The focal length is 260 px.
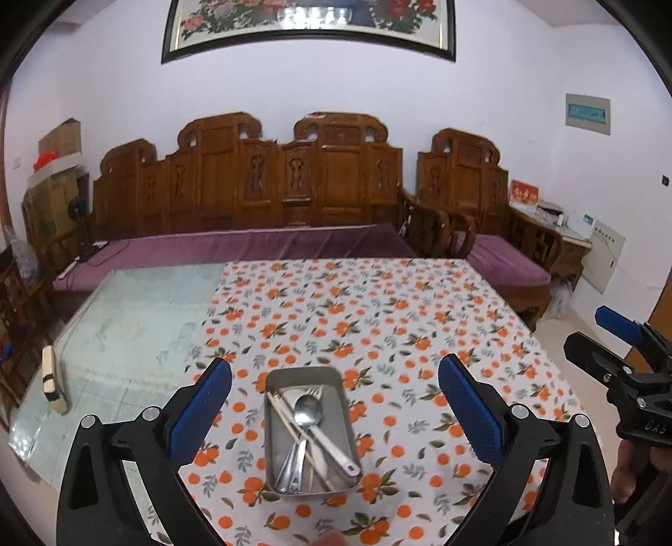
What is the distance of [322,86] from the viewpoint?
112.1cm

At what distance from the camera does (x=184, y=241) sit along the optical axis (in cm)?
120.7

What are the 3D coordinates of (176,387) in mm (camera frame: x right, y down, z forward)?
(-305, 193, 398)

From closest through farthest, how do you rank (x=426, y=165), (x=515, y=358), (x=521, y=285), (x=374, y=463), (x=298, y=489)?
1. (x=298, y=489)
2. (x=374, y=463)
3. (x=515, y=358)
4. (x=521, y=285)
5. (x=426, y=165)

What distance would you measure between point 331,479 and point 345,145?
1437 millimetres

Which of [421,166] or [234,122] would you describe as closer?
[234,122]

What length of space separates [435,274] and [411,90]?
1.177 meters

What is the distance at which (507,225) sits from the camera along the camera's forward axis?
56.36 inches

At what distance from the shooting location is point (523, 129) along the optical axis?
1.240 m

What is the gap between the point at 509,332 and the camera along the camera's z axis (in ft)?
1.823

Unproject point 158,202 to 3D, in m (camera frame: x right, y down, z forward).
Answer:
(-1.083, -0.509, 1.247)

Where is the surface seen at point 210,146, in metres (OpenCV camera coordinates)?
(-0.713, -0.790, 1.187)

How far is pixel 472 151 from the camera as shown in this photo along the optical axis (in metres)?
1.309

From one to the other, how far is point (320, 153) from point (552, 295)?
1752 millimetres

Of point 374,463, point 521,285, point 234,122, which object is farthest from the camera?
point 234,122

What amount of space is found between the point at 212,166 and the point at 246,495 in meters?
1.491

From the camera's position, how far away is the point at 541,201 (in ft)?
4.620

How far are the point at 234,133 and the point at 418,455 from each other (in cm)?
155.9

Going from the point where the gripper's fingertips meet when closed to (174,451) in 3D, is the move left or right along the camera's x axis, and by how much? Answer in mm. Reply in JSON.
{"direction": "left", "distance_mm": 49}

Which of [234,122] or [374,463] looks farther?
[234,122]

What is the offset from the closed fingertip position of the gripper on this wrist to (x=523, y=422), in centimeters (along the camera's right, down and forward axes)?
(6.0, 0.9, -7.3)

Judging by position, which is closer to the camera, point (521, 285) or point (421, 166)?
point (521, 285)

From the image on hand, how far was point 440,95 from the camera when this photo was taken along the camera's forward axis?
3.822ft

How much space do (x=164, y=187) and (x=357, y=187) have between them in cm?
116.4

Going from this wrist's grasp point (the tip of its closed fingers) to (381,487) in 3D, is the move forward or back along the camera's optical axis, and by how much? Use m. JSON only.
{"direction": "forward", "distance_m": 0.149}

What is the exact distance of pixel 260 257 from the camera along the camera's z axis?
1.072m

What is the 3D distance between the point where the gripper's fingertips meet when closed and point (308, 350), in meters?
0.390
